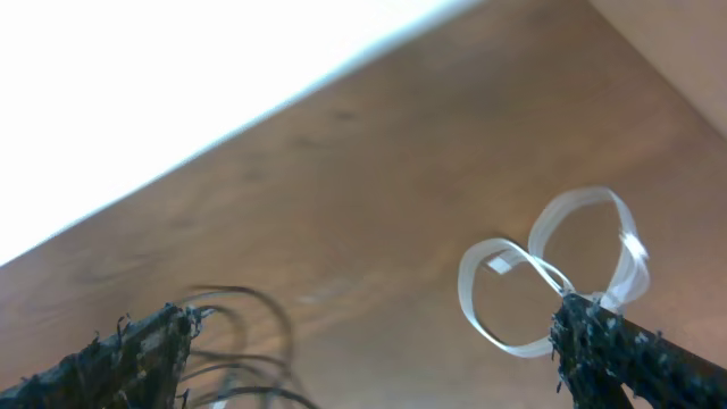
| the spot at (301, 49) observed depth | 20.8 inches |
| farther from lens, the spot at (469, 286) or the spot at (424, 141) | the spot at (424, 141) |
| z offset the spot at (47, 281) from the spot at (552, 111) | 5.6 inches |
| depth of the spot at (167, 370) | 3.5 inches |
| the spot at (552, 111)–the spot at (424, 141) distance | 6.7 inches |
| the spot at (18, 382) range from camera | 22.8 inches |
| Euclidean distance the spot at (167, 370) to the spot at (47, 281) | 28.9 inches |
